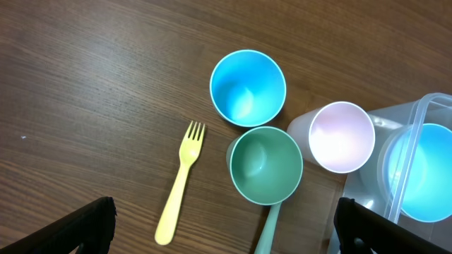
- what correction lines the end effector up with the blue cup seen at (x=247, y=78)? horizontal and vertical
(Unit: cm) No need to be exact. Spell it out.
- right: three centimetres; up: zero centimetres
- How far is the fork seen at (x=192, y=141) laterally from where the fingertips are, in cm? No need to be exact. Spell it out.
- left: four centimetres
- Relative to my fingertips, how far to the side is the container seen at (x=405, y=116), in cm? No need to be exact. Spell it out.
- right: twenty centimetres
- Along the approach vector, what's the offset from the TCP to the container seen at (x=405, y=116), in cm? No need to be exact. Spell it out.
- seventeen centimetres
